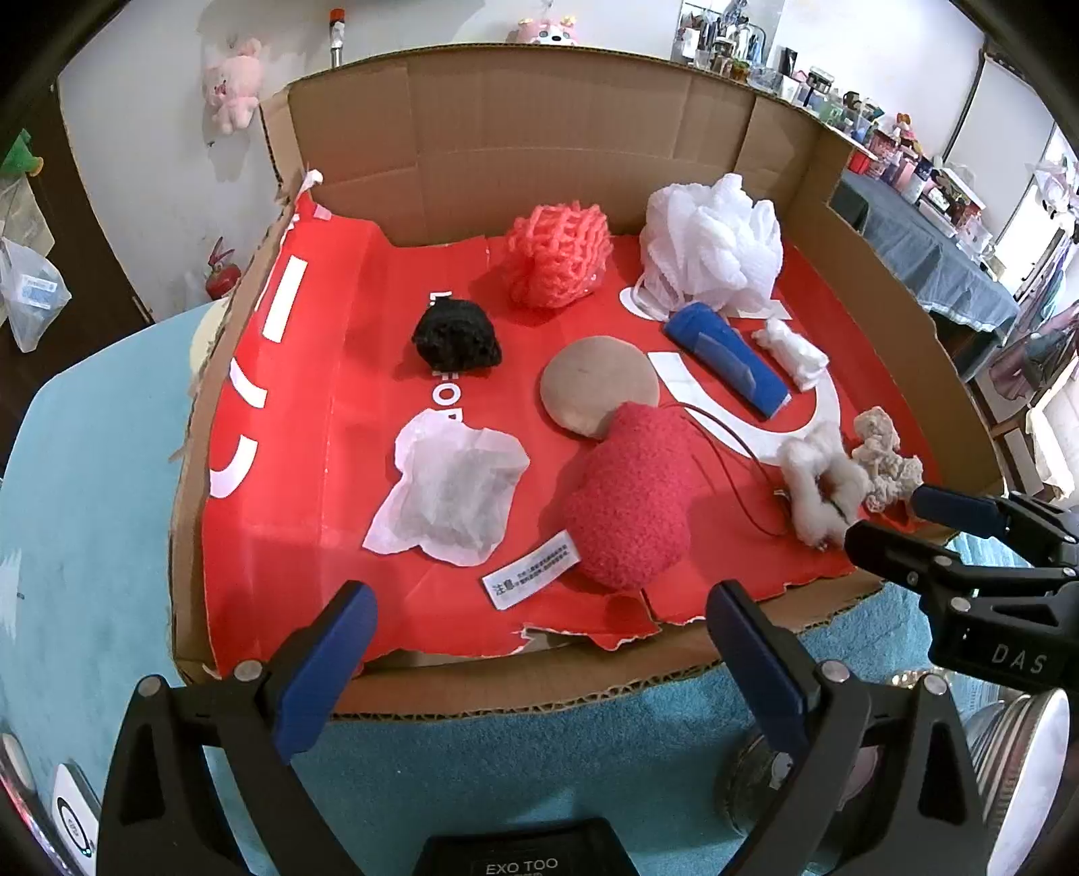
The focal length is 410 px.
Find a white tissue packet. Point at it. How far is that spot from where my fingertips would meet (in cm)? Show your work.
Where the fingertips would meet: at (539, 575), depth ~ 13.1 cm
White tissue packet: at (449, 489), depth ~ 15.0 cm
Forward = object depth - fingertip depth = 15.0 - 13.1 = 1.9 cm
Right of the fingertips ~ -3.3 cm
Down from the fingertips ~ -2.7 cm
Total distance = sqrt(forward**2 + right**2 + down**2) = sqrt(1.9**2 + (-3.3)**2 + (-2.7)**2) = 4.7 cm
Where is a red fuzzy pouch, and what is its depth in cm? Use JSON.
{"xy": [631, 499], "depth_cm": 13.3}
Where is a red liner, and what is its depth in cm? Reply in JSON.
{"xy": [304, 472], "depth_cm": 14.1}
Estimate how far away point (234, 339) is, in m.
0.12
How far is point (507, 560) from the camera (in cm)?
15.2
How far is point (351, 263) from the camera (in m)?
0.19
